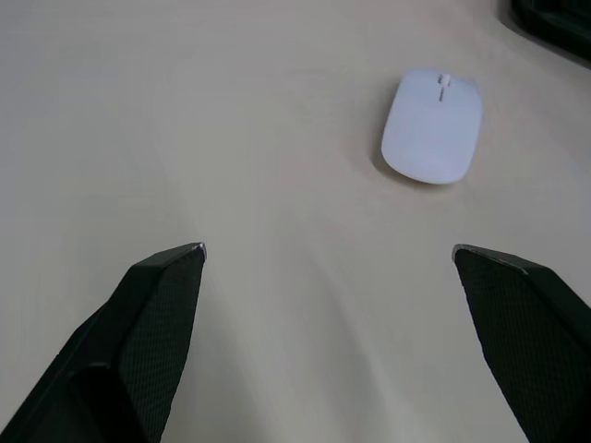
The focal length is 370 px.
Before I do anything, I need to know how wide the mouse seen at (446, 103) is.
5.8cm
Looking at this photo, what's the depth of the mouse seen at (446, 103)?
24.7cm
